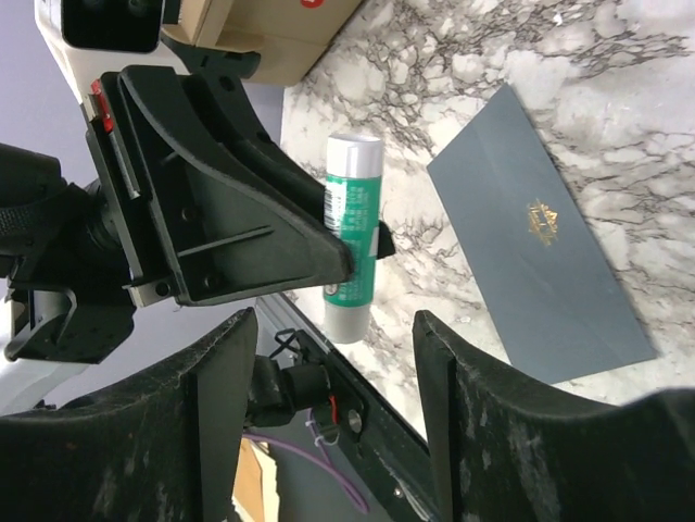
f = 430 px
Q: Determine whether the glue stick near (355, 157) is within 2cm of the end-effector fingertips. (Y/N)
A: N
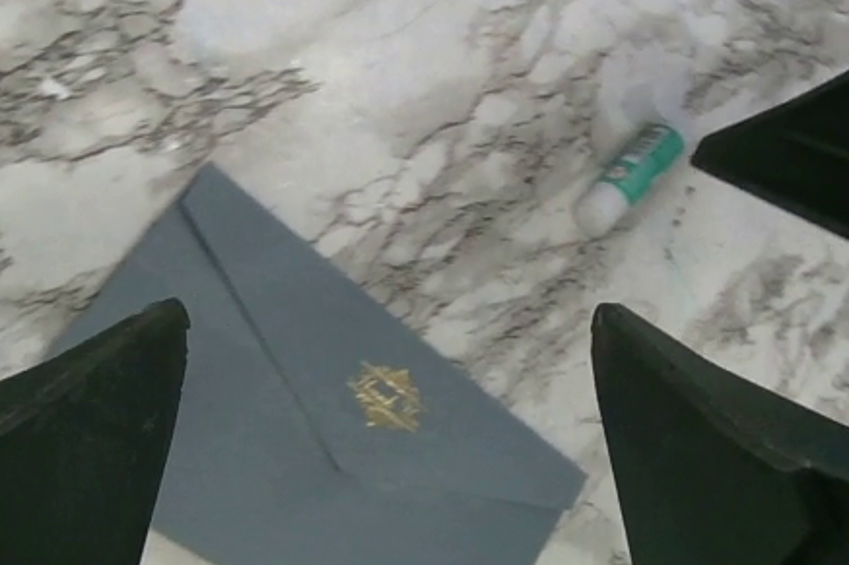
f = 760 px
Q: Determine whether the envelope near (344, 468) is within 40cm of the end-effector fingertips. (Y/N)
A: Y
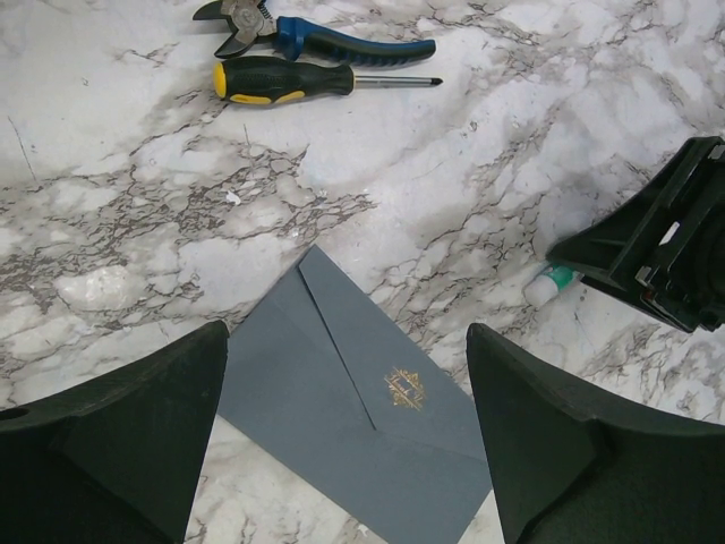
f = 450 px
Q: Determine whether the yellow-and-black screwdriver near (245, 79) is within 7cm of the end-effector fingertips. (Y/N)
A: N
